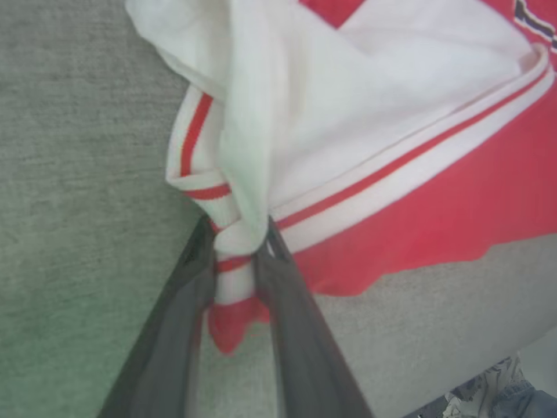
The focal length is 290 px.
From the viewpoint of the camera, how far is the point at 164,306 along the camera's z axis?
0.206ft

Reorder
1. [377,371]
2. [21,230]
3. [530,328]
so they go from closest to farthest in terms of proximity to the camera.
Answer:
[21,230]
[377,371]
[530,328]

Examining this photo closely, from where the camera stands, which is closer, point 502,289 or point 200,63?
point 200,63

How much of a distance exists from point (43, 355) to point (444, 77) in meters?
0.16

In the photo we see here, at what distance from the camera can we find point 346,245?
0.11m

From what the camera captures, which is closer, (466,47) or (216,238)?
(216,238)

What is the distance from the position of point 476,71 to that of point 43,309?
0.17 m

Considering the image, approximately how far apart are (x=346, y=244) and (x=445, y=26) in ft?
0.29

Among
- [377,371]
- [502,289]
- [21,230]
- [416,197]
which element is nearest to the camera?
[21,230]

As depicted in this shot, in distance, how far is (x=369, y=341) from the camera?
14.0 centimetres

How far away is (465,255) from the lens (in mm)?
145

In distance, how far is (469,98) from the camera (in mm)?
114

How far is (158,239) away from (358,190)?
0.232 ft

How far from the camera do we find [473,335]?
0.18 m

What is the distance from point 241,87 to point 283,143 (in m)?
0.02

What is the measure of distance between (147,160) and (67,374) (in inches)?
2.86

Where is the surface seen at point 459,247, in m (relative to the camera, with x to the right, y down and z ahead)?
(0.084, 0.018, 0.140)

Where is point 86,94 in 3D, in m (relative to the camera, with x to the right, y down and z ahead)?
(-0.052, -0.031, 0.071)

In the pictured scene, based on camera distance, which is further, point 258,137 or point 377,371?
point 377,371

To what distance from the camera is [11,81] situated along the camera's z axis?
2.49 inches

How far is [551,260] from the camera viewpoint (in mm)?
194

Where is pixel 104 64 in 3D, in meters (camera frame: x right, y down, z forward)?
(-0.048, -0.040, 0.071)

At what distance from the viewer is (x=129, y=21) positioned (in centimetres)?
7.2
